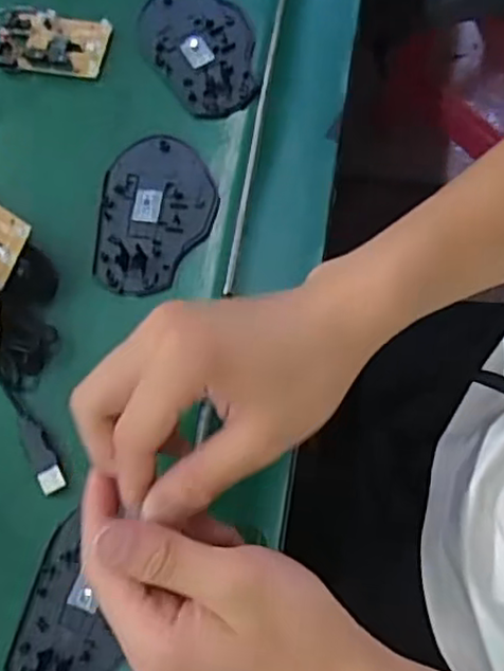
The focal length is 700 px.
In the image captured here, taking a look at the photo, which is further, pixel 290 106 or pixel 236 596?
pixel 290 106

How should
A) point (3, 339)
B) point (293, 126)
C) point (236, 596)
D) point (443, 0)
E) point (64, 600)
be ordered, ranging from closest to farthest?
point (236, 596) → point (64, 600) → point (3, 339) → point (293, 126) → point (443, 0)

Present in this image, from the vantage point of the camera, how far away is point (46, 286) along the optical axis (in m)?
0.45

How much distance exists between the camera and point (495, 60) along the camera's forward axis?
1.33m

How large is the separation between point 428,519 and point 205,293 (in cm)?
24.8

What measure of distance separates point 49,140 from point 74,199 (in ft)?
0.17

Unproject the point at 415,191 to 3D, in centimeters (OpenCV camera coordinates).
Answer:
(30.5, -26.8, 127.0)

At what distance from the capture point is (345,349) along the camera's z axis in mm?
301

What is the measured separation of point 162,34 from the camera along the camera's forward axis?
0.51 metres

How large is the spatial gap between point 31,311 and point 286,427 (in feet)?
0.70

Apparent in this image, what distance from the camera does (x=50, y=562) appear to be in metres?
0.39

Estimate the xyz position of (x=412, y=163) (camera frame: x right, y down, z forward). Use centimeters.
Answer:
(28.7, -30.6, 122.0)

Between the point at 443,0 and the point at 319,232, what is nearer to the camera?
the point at 319,232

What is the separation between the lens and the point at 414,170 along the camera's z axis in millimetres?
1236

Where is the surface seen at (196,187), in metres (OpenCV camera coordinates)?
(-0.035, -0.096, 0.460)

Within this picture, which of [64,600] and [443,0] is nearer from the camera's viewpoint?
[64,600]

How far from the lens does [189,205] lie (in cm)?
45.5

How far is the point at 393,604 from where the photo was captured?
49.3cm

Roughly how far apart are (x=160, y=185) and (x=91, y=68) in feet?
0.36

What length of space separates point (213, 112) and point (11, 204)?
152 millimetres

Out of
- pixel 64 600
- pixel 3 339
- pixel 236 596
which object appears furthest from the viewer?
pixel 3 339

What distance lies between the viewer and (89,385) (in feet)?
0.99

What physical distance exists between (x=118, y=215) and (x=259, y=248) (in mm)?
94
